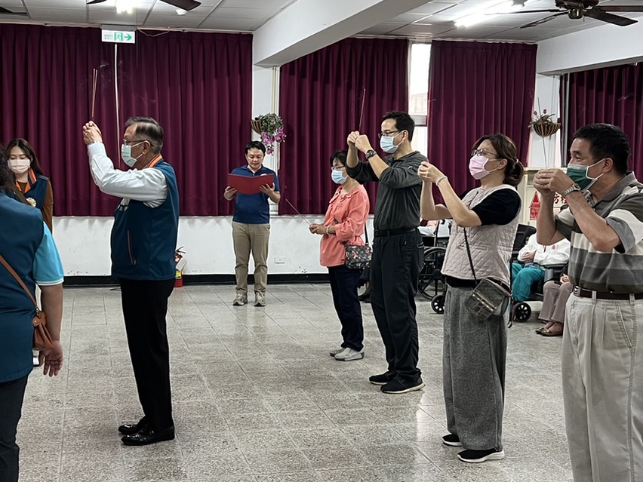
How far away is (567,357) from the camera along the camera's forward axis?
9.48 ft

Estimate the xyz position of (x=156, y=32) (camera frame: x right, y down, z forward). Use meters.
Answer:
(-1.80, -2.29, 8.24)

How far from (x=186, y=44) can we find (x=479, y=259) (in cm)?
575

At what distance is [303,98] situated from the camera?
345 inches

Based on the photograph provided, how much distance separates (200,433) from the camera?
3.88m

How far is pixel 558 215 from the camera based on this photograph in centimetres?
307

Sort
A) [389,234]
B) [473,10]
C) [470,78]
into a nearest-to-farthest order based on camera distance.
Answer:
[389,234], [473,10], [470,78]

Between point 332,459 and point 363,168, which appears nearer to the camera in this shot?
point 332,459

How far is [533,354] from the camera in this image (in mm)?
5851

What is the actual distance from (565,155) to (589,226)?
7.12m

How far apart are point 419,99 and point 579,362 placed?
6.70 meters

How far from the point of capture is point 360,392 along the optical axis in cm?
467

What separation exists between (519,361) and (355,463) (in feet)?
7.75

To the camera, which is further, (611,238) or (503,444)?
(503,444)

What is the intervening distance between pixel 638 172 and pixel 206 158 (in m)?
5.18

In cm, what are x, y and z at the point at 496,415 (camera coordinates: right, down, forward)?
(79, 80, 364)

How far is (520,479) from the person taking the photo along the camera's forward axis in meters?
3.48

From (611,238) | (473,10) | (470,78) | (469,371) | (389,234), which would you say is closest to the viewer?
(611,238)

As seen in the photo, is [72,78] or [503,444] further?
[72,78]

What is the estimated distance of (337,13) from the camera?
588 cm

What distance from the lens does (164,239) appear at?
3.44 m

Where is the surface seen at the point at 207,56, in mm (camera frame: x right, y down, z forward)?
(-1266, -2061, 8446)

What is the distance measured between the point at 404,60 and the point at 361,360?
4629 mm
